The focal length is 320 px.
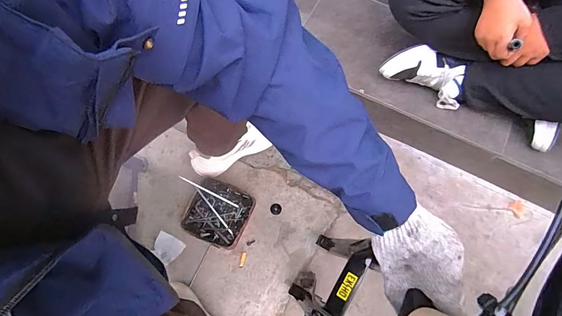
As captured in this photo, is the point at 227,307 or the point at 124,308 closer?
the point at 124,308

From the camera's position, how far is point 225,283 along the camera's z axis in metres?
0.83

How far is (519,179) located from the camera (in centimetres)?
82.7

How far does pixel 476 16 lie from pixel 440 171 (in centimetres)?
42.3

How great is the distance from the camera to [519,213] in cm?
87.8

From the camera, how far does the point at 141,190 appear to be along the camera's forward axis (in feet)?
3.04

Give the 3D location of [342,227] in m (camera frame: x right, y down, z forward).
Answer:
(0.163, 0.184, 0.861)

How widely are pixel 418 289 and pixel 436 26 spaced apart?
556 millimetres

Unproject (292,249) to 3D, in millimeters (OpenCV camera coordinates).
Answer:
(30, 241, 853)

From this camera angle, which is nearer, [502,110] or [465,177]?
[502,110]

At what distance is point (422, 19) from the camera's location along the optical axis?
68.0cm

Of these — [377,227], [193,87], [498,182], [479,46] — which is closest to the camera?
[193,87]

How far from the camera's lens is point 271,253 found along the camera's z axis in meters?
0.85

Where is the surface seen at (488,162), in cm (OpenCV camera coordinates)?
(53.0, 1.1, 82.9)

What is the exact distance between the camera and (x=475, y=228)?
2.811 ft

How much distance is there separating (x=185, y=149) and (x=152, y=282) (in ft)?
1.89

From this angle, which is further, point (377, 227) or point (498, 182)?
point (498, 182)

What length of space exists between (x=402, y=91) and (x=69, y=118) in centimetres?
78.2

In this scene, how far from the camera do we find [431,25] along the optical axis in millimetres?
685

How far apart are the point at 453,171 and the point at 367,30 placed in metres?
0.47

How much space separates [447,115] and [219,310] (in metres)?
0.75

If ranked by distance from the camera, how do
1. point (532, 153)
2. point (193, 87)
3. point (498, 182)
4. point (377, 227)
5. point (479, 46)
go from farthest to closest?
point (498, 182) → point (532, 153) → point (479, 46) → point (377, 227) → point (193, 87)

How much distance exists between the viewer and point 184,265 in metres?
0.84
